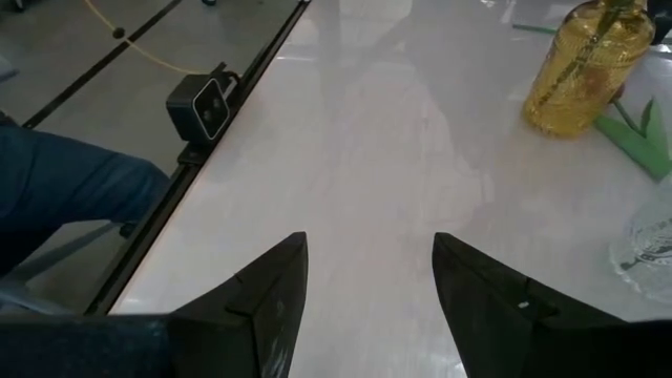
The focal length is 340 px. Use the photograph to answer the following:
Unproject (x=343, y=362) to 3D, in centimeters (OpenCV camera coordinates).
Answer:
(0.2, 10.1, 19.9)

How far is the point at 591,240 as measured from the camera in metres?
0.25

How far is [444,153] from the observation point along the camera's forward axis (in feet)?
1.01

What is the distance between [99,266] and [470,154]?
1228 millimetres

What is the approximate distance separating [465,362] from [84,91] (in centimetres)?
220.1

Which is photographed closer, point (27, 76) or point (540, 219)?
point (540, 219)

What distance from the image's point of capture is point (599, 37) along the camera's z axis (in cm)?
25.4

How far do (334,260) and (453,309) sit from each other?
156mm

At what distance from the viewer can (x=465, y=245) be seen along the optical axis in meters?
0.10

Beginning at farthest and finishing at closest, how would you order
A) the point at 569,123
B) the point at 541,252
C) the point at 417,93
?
the point at 417,93 → the point at 569,123 → the point at 541,252

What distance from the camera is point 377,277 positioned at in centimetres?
23.3

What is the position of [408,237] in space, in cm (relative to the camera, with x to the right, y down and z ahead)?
(5.1, 3.4, 25.3)

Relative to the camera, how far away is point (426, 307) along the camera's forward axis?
0.22 meters

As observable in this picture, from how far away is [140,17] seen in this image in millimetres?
2212

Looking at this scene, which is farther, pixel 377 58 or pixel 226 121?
pixel 377 58

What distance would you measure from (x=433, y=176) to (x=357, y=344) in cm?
15.2

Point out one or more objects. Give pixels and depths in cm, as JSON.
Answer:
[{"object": "yellow vase", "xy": [584, 68], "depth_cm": 26.8}]

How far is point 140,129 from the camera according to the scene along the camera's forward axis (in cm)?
153.5
